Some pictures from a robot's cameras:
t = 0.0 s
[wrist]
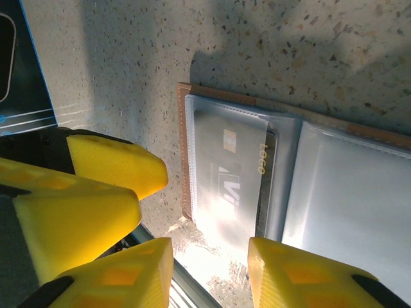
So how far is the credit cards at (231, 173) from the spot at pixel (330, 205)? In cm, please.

5.2

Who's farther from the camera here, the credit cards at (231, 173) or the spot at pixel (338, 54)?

credit cards at (231, 173)

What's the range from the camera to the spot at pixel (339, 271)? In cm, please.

6.4

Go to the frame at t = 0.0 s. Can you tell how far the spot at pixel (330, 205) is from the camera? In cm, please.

9.7

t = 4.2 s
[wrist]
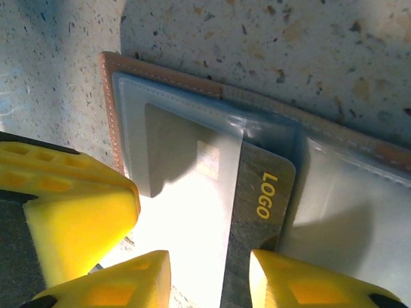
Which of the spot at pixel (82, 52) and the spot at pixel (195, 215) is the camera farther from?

spot at pixel (82, 52)

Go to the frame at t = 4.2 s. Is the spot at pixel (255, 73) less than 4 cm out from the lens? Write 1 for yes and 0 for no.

0

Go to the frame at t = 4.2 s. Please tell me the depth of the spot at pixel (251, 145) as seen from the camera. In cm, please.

7.8

